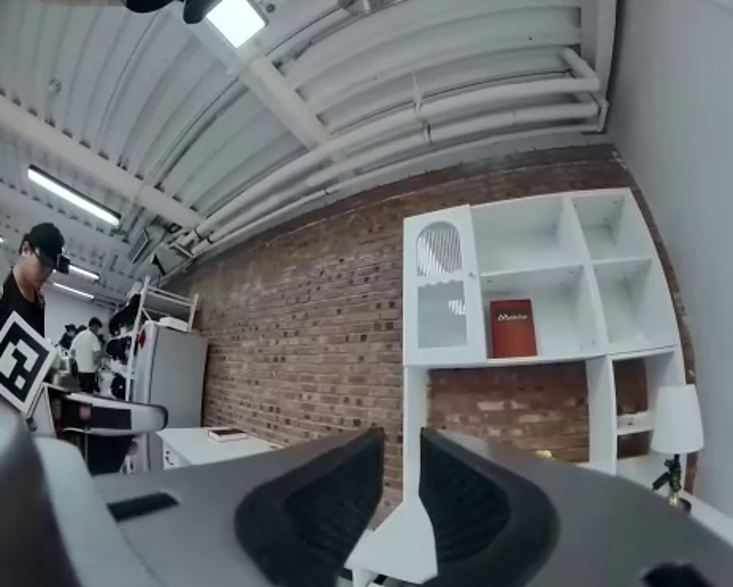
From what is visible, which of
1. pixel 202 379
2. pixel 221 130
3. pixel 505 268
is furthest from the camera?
pixel 202 379

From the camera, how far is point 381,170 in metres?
1.567

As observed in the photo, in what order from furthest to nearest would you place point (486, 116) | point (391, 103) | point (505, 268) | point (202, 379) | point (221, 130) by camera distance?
point (202, 379) > point (221, 130) > point (391, 103) > point (486, 116) > point (505, 268)

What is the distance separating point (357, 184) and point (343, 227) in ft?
1.192

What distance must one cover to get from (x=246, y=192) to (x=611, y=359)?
245.2cm

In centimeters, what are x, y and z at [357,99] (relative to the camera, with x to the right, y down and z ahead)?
(-10.1, -138.3, 147.1)

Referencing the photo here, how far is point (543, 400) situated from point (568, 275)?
0.549m

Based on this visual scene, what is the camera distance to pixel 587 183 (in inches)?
38.39

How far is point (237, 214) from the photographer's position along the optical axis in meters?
2.249

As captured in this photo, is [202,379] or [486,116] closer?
[486,116]

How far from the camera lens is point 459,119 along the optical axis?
1235 millimetres

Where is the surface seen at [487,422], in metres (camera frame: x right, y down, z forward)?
(0.531, 0.579, 0.889)

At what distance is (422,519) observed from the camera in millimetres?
560

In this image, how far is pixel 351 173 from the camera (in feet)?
5.569

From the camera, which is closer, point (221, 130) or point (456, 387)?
point (456, 387)

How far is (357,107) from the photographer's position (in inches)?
60.25

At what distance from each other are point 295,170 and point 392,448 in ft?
6.032

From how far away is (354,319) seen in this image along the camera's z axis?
144.5 cm

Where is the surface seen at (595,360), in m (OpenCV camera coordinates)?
(0.810, 0.233, 0.601)

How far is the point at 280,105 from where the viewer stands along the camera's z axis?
1344mm

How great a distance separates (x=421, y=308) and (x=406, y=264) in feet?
0.690

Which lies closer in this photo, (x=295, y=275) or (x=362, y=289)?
(x=362, y=289)

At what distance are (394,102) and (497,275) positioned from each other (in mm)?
1456
